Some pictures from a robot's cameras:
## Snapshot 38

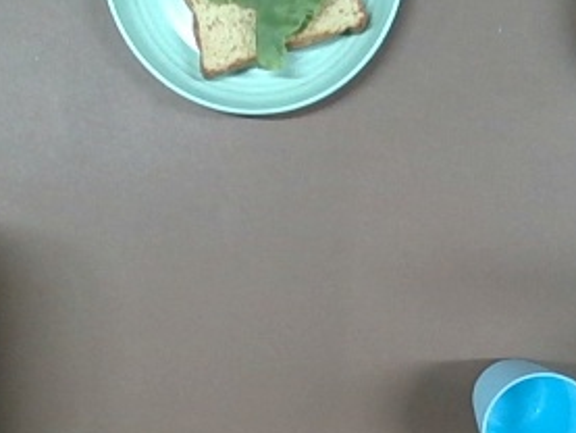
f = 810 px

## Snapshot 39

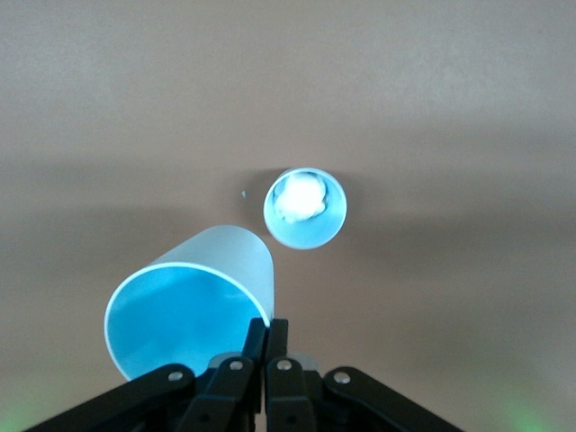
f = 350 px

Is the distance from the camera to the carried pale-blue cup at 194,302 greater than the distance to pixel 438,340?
no
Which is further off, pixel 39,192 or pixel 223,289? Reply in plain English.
It's pixel 39,192.
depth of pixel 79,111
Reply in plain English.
Roughly 36.4 centimetres from the viewpoint.
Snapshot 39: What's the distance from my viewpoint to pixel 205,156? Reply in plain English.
I'd say 38.5 centimetres.
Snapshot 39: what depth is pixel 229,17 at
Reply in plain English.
It's about 34.7 centimetres away.
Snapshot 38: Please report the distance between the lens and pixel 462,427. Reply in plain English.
Its depth is about 58.9 centimetres.
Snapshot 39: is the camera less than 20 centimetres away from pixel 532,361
no
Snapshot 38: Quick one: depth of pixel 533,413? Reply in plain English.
Close to 56.7 centimetres.
